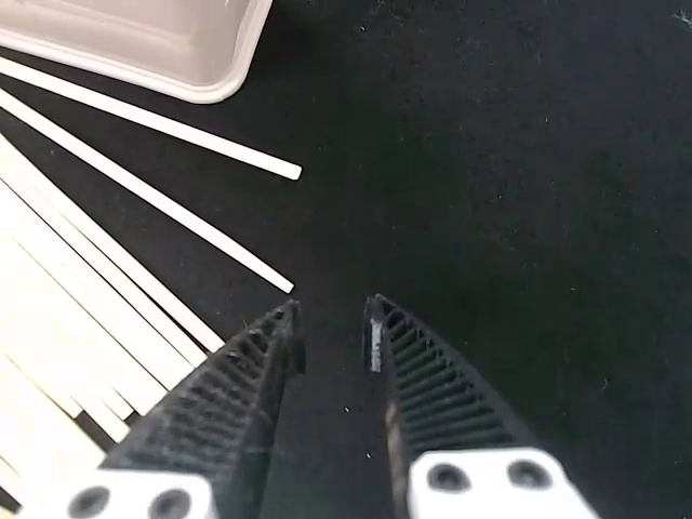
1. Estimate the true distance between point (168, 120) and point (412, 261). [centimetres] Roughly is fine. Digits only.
11
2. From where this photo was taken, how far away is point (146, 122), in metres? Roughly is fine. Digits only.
0.20
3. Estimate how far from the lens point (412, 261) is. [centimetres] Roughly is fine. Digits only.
20
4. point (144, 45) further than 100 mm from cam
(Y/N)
Y.
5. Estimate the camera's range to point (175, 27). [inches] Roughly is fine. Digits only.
6
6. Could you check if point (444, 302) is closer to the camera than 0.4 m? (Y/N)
Y.
